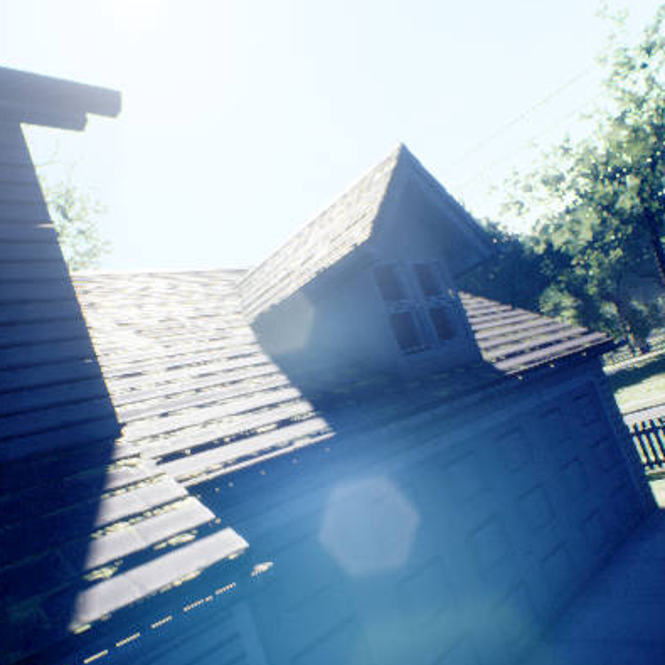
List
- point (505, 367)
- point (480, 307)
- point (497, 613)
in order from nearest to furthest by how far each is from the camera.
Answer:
point (497, 613) < point (505, 367) < point (480, 307)

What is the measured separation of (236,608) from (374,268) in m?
5.07

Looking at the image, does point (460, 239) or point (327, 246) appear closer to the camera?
point (327, 246)

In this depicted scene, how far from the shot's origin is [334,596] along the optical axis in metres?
4.88

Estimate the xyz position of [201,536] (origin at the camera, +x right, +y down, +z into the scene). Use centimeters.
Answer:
(-81, 126, 314)

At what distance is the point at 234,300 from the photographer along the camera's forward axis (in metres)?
9.83

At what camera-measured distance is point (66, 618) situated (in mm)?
2410

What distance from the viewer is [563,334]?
11.1 m

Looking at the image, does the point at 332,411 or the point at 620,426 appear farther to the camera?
the point at 620,426

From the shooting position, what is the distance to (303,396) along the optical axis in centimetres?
609

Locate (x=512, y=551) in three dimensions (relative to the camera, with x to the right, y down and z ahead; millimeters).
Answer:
(2433, 2970, 7006)

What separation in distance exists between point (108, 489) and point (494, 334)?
8.19 m

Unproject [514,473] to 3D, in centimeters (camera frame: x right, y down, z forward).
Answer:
(265, 209, 772)

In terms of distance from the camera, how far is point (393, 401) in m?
6.34

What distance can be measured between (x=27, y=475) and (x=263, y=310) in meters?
5.03

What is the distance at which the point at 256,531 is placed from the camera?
4576 mm

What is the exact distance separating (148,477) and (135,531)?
605 millimetres

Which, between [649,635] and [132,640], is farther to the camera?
[649,635]

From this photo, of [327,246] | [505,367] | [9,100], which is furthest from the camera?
[505,367]

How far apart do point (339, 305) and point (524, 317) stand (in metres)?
5.99

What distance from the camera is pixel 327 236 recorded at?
26.4ft

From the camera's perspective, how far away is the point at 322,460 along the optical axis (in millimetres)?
4844

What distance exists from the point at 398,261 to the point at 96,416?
5090 millimetres
